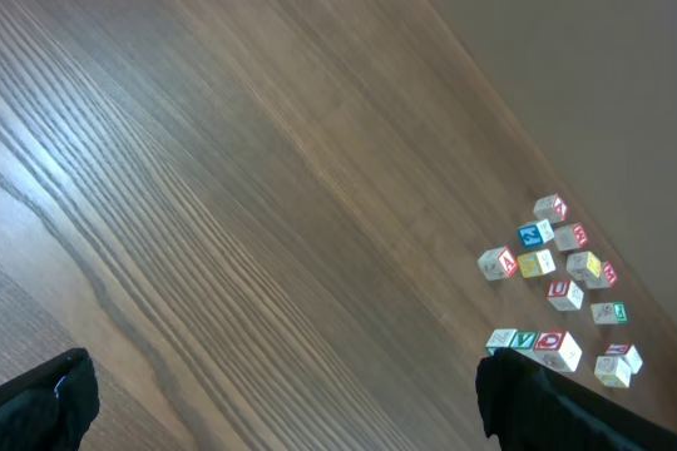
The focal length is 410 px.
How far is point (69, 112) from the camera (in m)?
0.339
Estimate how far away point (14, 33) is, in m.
0.334
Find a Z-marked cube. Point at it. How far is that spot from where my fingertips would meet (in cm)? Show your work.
Where the fingertips would meet: at (291, 370), depth ≈ 9.5 cm
Z-marked cube: at (498, 264), depth ≈ 50.2 cm
Forward = object depth − fingertip depth = 50.2 − 9.5 = 40.7 cm
Right of the fingertips ≈ 25.2 cm
Down from the fingertips ≈ 1.4 cm
Distance = √(forward² + right² + down²) = √(40.7² + 25.2² + 1.4²) = 47.9 cm
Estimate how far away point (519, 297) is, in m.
0.541
